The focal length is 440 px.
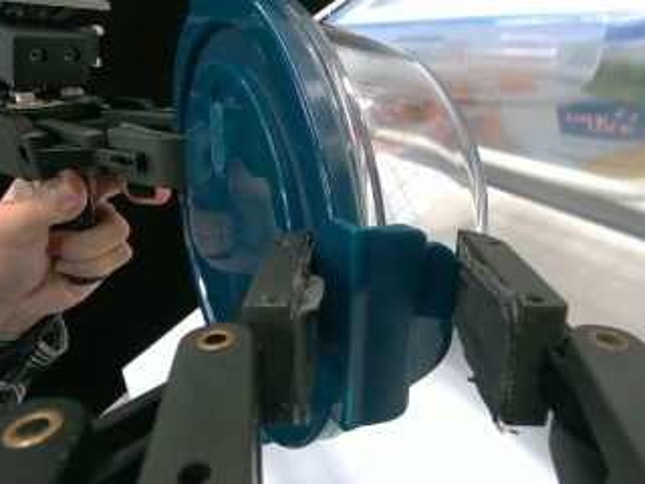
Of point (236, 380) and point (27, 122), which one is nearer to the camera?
point (236, 380)

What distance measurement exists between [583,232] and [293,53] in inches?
14.39

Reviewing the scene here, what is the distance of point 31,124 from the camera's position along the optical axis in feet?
0.684

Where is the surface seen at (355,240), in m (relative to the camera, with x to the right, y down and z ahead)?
(0.006, 0.000, 0.081)

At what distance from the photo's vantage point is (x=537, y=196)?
18.5 cm

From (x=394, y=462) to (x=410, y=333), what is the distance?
0.284m

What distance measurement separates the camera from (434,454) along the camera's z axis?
0.320 m

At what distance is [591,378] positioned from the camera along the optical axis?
0.191 ft

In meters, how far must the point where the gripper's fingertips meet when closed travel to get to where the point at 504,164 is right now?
0.117

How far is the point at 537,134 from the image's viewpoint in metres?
0.171

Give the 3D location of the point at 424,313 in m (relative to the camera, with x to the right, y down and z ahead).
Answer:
(0.022, 0.016, 0.095)

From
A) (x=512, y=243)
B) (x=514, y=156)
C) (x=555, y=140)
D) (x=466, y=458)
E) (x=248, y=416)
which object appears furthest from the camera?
(x=512, y=243)

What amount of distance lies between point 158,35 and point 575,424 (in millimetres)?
1167

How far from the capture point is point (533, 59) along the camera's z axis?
14.2 centimetres

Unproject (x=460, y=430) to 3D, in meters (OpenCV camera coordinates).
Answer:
(0.104, 0.142, 0.323)

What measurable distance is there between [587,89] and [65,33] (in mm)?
244

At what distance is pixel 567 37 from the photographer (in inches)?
5.05

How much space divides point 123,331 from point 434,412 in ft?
3.960

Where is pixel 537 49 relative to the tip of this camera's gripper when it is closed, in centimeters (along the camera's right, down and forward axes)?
(5.5, -6.9, 2.6)

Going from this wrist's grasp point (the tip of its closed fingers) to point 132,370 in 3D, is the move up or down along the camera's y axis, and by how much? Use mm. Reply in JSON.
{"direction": "down", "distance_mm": 154}

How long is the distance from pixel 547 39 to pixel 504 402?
11.7cm

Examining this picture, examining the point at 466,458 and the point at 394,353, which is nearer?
the point at 394,353

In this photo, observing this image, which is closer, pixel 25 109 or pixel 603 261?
pixel 25 109

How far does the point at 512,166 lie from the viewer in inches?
7.60

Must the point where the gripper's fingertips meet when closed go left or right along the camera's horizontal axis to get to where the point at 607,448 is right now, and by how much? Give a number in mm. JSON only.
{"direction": "right", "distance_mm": 20}

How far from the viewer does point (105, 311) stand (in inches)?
50.41

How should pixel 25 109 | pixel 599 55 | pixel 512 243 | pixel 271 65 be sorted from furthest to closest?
pixel 512 243, pixel 25 109, pixel 599 55, pixel 271 65
